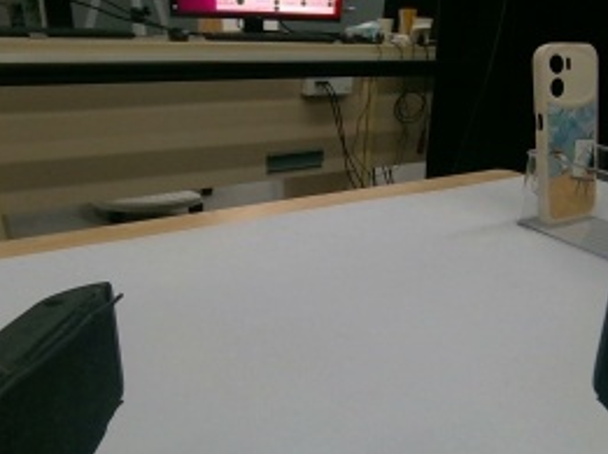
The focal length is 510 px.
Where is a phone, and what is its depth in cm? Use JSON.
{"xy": [562, 131], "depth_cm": 47.9}
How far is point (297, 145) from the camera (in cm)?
168.4
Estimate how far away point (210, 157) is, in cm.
156.0
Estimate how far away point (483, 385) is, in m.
0.28
